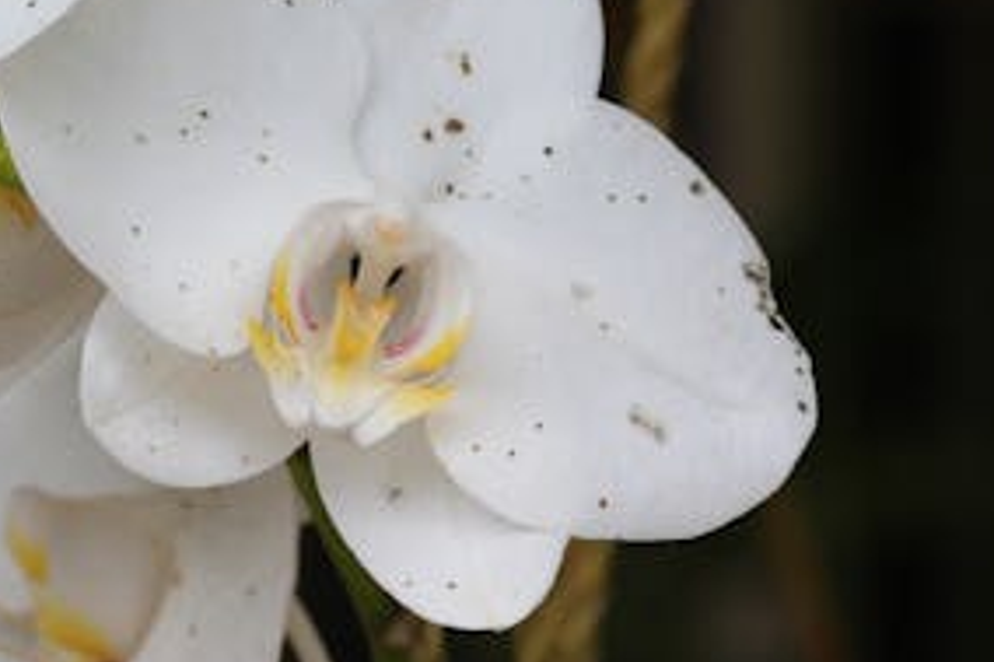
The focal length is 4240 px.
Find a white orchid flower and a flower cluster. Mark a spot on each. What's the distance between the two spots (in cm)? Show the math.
White orchid flower: at (407, 250), depth ≈ 46.1 cm
Flower cluster: at (204, 246), depth ≈ 46.0 cm
Offset across the image ≈ 2.2 cm
Depth offset = 46.1 - 46.0 = 0.1 cm
Distance = √(offset across the image² + depth offset²) = √(2.2² + 0.1²) = 2.2 cm
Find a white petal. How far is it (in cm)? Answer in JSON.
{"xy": [617, 345], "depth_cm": 46.1}
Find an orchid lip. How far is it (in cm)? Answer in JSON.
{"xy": [362, 320], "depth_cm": 45.4}
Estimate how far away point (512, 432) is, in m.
0.459
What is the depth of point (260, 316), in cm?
45.9
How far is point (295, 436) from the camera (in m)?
0.466
